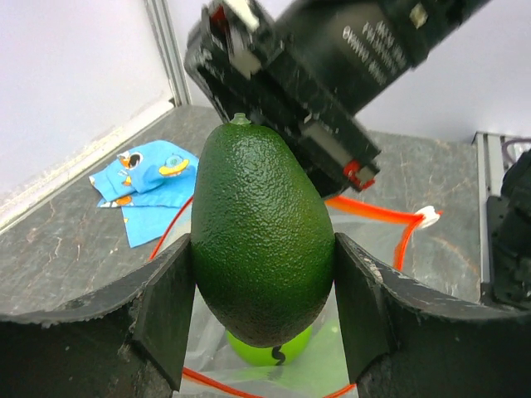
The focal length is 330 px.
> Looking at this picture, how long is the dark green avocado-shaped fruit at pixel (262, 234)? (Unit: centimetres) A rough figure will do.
9
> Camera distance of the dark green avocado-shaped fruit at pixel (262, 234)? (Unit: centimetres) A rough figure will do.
11
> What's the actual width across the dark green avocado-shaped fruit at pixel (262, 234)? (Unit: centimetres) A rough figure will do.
6
